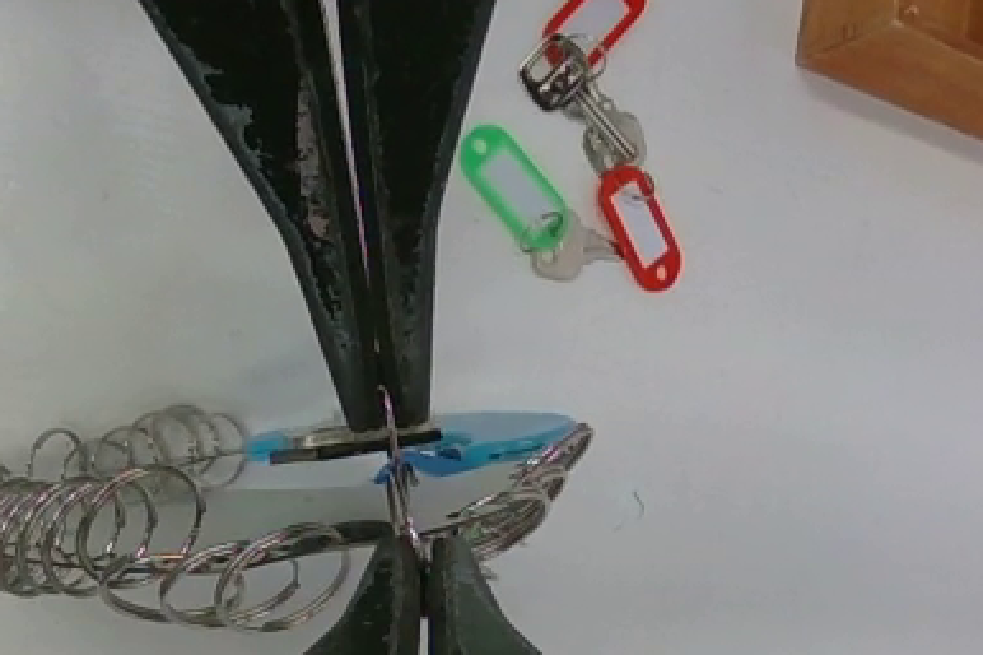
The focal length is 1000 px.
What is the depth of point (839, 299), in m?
0.402
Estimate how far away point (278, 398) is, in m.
0.313
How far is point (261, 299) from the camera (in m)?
0.309
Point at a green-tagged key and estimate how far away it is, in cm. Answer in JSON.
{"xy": [500, 172], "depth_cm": 33.9}
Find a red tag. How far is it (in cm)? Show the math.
Pixel: (630, 205)
Edge pixels: (616, 170), (664, 288)
Size in the image = sqrt((664 - 616)^2 + (288 - 170)^2) = 127 px
Actual size ≈ 4.6 cm
Depth = focal length * actual size / size in the image = 1000 * 4.6 / 127 = 36.2 cm
